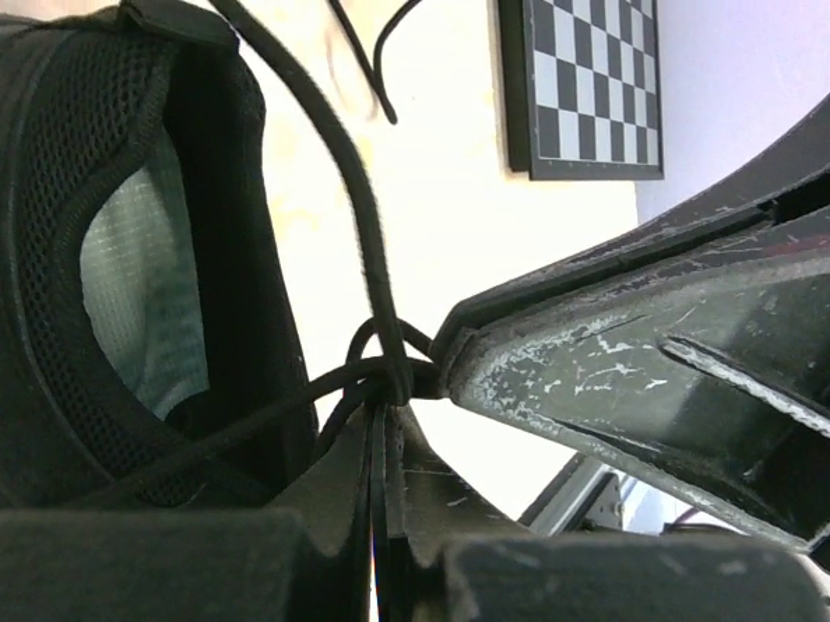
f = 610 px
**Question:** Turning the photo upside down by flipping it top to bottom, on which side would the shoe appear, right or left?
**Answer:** left

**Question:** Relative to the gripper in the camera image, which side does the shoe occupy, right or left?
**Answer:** left

